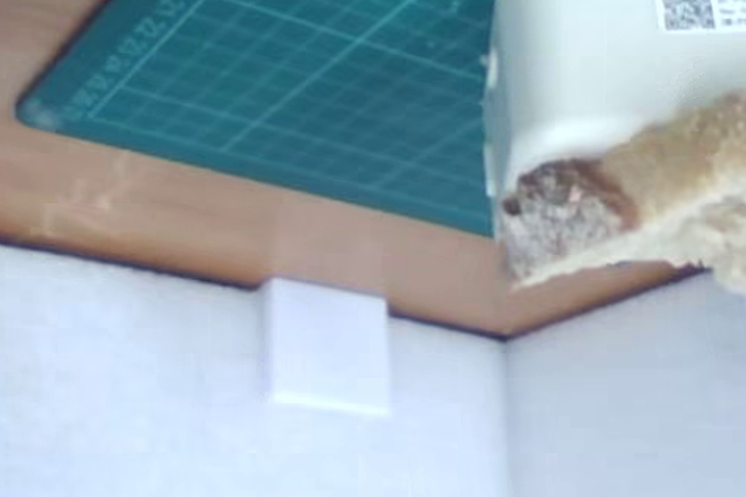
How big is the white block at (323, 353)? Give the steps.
Physical size ≈ 6.4 cm
Opposite edges: (317, 406), (332, 288)
Apparent size = √((332 − 317)² + (406 − 288)²) = 119 px
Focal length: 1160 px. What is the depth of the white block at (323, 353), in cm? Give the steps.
Distance = focal length × physical size / apparent size = 1160 × 6.4 / 119 = 62.4 cm
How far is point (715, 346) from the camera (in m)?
0.574
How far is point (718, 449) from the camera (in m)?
0.560
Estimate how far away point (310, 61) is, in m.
0.406
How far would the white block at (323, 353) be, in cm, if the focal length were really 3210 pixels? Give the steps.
Distance = focal length × physical size / apparent size = 3210 × 6.4 / 119 = 172.6 cm
